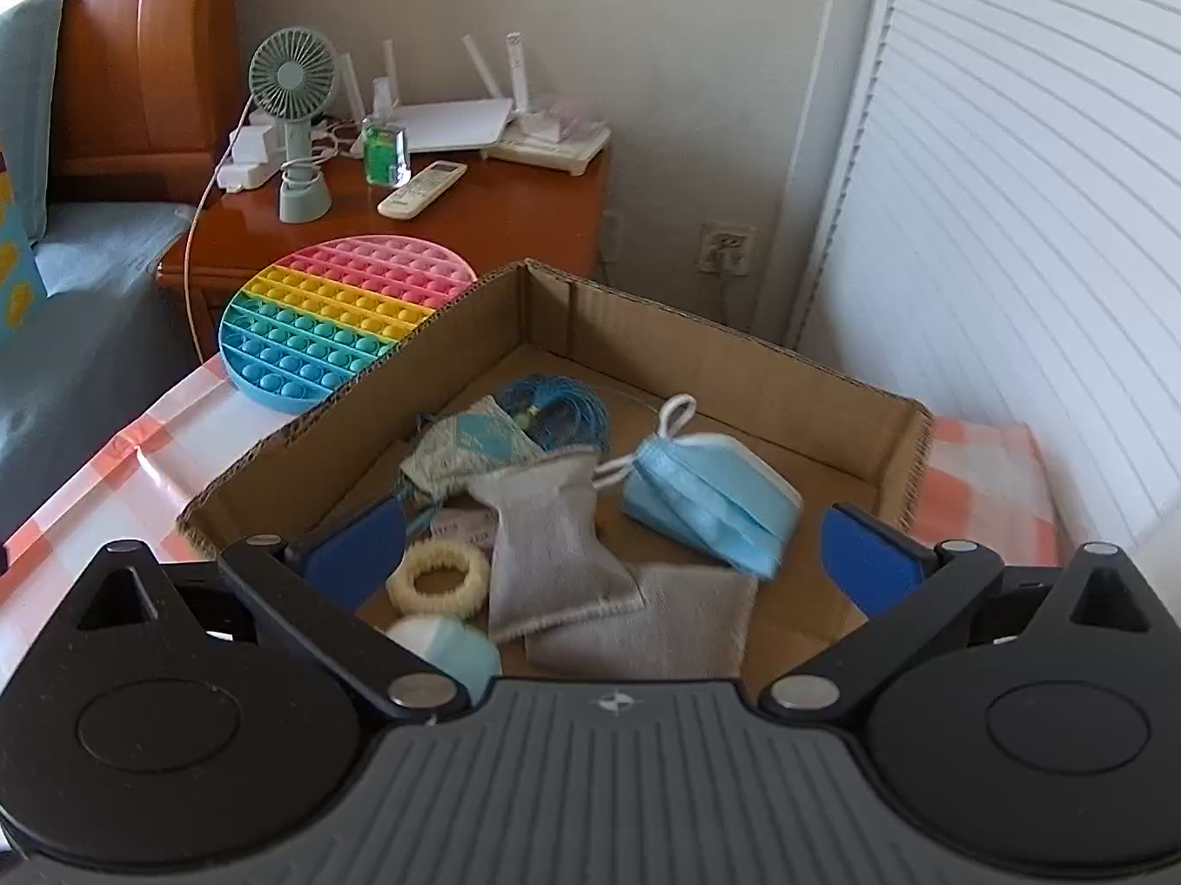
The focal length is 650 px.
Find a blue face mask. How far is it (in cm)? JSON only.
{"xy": [698, 488], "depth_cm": 29.1}
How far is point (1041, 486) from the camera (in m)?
0.364
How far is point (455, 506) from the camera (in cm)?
29.9
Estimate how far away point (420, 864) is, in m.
0.033
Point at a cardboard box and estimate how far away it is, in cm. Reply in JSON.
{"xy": [848, 441], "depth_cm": 34.1}
